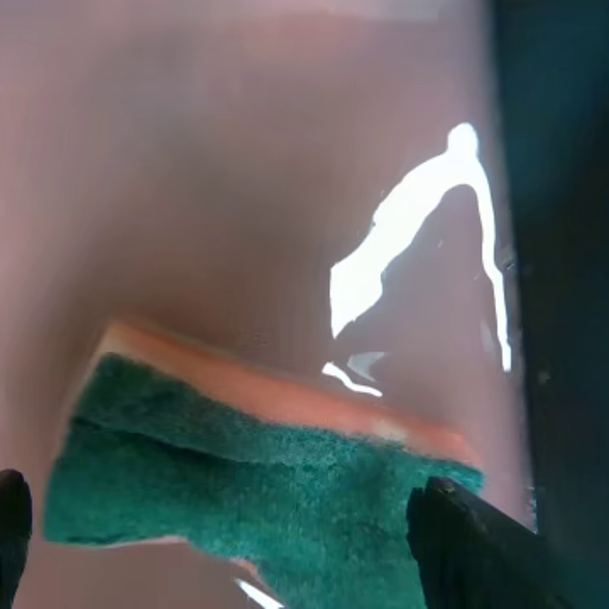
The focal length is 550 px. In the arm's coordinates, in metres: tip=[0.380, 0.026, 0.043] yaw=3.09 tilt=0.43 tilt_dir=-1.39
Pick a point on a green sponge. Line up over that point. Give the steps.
Green sponge: pixel (264, 482)
Where the gripper would land: (231, 455)
Gap right in the picture ≈ 0.007 m
Gap up in the picture ≈ -0.006 m
Picture right, in the arm's axes = (cos(yaw), sin(yaw)) = (cos(3.09), sin(3.09)) = (-0.999, 0.052)
Picture up, in the arm's axes = (-sin(yaw), cos(yaw)) = (-0.052, -0.999)
Move = gap right * picture right + gap up * picture up = 0.007 * (-0.999, 0.052) + (-0.006) * (-0.052, -0.999) = (-0.007, 0.006) m
Goal = tip + move = (0.380, 0.026) + (-0.007, 0.006) = (0.373, 0.032) m
Length of the move = sqrt((-0.007)^2 + 0.006^2) = 0.009 m
Already lined up (within 0.02 m)? 0.009 < 0.02, so yes
